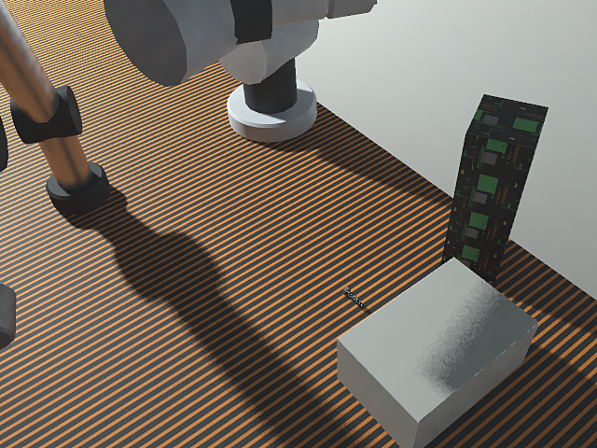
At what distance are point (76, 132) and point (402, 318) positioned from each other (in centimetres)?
46.3

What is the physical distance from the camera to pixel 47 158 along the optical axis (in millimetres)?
762

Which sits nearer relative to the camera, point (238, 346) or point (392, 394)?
point (392, 394)

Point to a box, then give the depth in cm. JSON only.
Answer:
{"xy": [492, 182], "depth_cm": 59.6}

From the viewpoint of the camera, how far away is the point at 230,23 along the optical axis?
531 millimetres

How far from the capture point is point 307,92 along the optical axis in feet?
3.053

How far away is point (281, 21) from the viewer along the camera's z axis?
0.562 metres

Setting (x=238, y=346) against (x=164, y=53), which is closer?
(x=164, y=53)

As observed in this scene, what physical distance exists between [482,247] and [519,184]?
0.105 meters

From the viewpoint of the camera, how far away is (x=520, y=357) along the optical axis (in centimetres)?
59.5

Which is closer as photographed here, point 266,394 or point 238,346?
point 266,394

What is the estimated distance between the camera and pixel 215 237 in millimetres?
767

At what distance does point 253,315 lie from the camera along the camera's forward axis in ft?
2.219

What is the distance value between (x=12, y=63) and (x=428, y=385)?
52.7cm

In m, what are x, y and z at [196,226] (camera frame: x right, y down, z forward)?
(-0.137, 0.003, 0.783)

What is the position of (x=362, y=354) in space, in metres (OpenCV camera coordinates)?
(0.060, 0.122, 0.547)

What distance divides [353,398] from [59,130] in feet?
1.561

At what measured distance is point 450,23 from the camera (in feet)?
3.577
